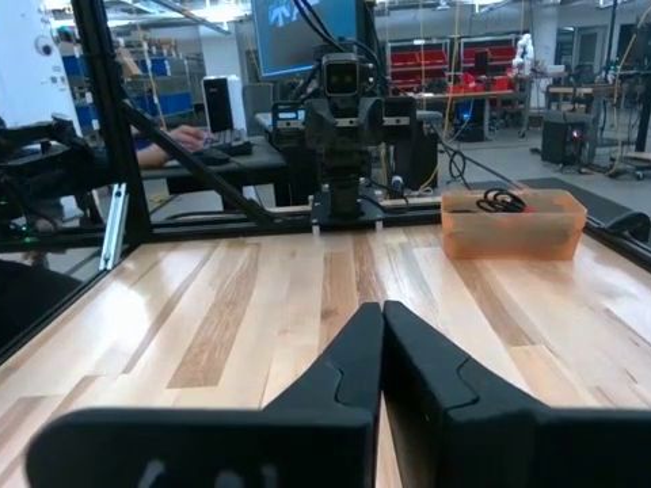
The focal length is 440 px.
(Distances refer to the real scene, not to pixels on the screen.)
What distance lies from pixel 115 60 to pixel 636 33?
4.61 m

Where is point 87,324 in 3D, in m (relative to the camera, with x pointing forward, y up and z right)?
(0.521, -0.094, -0.279)

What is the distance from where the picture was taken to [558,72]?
4.18 meters

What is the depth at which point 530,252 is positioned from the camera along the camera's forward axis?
23.20 inches

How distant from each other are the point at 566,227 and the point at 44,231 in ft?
2.85

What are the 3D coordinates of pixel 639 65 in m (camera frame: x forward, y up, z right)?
(3.834, 1.599, 2.812)

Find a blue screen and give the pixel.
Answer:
(294, 29)

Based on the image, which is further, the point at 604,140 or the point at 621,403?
the point at 604,140

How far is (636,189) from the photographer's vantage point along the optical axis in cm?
356.9

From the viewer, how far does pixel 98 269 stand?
26.68 inches

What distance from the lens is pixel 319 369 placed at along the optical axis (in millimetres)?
71

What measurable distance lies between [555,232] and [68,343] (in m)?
0.60

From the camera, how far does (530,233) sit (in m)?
0.58

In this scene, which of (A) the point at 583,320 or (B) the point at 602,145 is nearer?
(A) the point at 583,320

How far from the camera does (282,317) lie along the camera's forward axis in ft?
1.64

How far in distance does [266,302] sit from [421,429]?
47.5 cm

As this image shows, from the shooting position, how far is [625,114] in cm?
406.4

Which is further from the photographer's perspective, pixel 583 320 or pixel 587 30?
pixel 587 30
